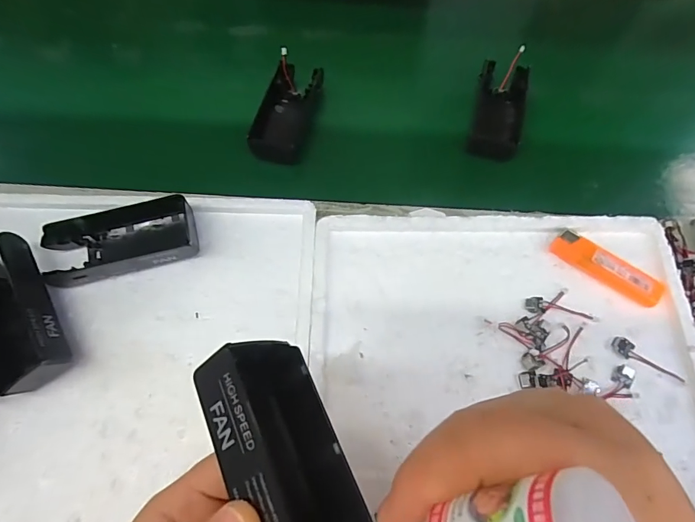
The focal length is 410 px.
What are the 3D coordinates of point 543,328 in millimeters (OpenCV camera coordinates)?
(142, 49, 300)

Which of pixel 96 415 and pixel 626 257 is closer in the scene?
pixel 96 415

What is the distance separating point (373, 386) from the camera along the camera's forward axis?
0.289 metres

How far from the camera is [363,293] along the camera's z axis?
312mm

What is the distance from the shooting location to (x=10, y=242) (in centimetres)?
29.5

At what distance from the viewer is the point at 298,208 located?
13.13 inches

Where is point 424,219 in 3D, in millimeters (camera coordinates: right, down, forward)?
(62, -33, 331)

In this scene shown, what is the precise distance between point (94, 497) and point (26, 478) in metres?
0.044

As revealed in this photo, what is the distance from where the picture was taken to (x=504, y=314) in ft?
1.004

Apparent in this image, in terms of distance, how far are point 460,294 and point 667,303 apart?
148 mm

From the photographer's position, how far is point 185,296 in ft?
1.018

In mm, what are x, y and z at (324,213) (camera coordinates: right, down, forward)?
(-20, -41, 358)

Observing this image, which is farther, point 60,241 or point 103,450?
point 60,241

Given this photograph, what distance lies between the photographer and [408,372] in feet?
0.963

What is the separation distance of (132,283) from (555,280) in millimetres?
320

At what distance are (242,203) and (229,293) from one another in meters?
0.076

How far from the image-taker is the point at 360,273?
317 millimetres

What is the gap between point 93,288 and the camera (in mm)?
307

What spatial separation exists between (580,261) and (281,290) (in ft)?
0.747

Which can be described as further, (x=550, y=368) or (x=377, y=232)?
(x=377, y=232)

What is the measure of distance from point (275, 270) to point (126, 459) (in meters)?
0.160
